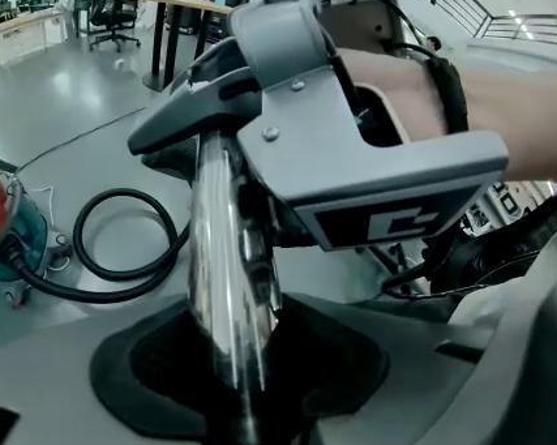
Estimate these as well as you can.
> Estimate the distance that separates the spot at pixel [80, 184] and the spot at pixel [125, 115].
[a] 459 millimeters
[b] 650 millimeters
b
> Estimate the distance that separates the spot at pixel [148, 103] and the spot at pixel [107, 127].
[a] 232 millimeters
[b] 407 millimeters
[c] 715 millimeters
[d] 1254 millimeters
b
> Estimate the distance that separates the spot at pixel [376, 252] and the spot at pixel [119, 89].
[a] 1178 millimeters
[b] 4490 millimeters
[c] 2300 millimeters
c
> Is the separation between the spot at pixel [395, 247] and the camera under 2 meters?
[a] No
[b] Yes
b
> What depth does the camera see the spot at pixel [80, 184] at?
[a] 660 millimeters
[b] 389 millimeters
a
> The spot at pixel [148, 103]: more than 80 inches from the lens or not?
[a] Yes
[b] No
b
